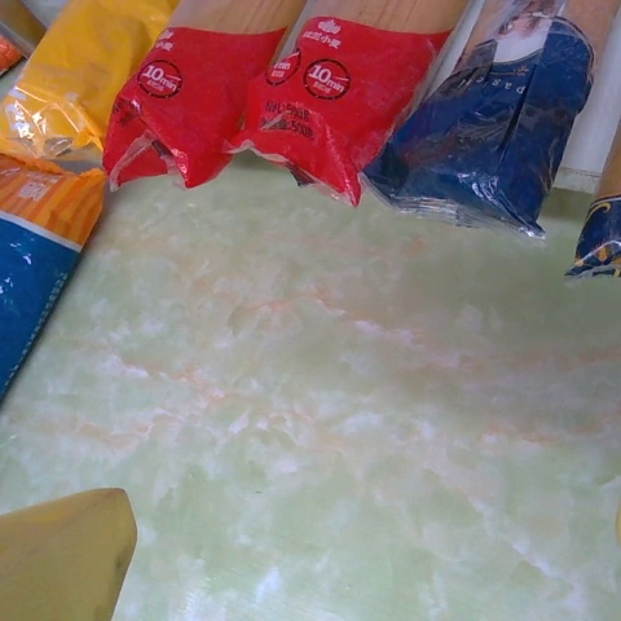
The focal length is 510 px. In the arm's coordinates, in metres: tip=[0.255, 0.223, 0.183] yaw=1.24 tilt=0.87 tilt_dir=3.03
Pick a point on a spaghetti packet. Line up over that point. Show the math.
Spaghetti packet: pixel (21, 216)
Spot straight below the gripper: (465, 520)
Error right in the image ~ -0.263 m
Error up in the image ~ 0.188 m
Image right, in the arm's axes = (cos(yaw), sin(yaw)) = (cos(1.24), sin(1.24)) = (0.325, 0.946)
Image up, in the arm's axes = (-sin(yaw), cos(yaw)) = (-0.946, 0.325)
Move = error right * image right + error up * image up = -0.263 * (0.325, 0.946) + 0.188 * (-0.946, 0.325) = (-0.263, -0.188) m
New position = tip + move = (0.255, 0.223) + (-0.263, -0.188) = (-0.008, 0.035) m
Distance to move = sqrt((-0.263)**2 + (-0.188)**2) = 0.323 m
Lined up already (within 0.02 m)? 0.323 >= 0.02, so no
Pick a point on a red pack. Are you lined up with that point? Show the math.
Red pack: pixel (329, 104)
Spot straight below the gripper: (465, 520)
Error right in the image ~ -0.033 m
Error up in the image ~ 0.169 m
Image right, in the arm's axes = (cos(yaw), sin(yaw)) = (cos(1.24), sin(1.24)) = (0.325, 0.946)
Image up, in the arm's axes = (-sin(yaw), cos(yaw)) = (-0.946, 0.325)
Move = error right * image right + error up * image up = -0.033 * (0.325, 0.946) + 0.169 * (-0.946, 0.325) = (-0.171, 0.024) m
New position = tip + move = (0.255, 0.223) + (-0.171, 0.024) = (0.084, 0.247) m
Distance to move = sqrt((-0.171)**2 + 0.024**2) = 0.173 m
Lined up (within 0.02 m)? 0.173 >= 0.02, so no
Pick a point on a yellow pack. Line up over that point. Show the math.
Yellow pack: pixel (56, 110)
Spot straight below the gripper: (465, 520)
Error right in the image ~ -0.187 m
Error up in the image ~ 0.206 m
Image right, in the arm's axes = (cos(yaw), sin(yaw)) = (cos(1.24), sin(1.24)) = (0.325, 0.946)
Image up, in the arm's axes = (-sin(yaw), cos(yaw)) = (-0.946, 0.325)
Move = error right * image right + error up * image up = -0.187 * (0.325, 0.946) + 0.206 * (-0.946, 0.325) = (-0.256, -0.110) m
New position = tip + move = (0.255, 0.223) + (-0.256, -0.110) = (-0.001, 0.113) m
Distance to move = sqrt((-0.256)**2 + (-0.110)**2) = 0.279 m
Lined up already (within 0.02 m)? 0.279 >= 0.02, so no
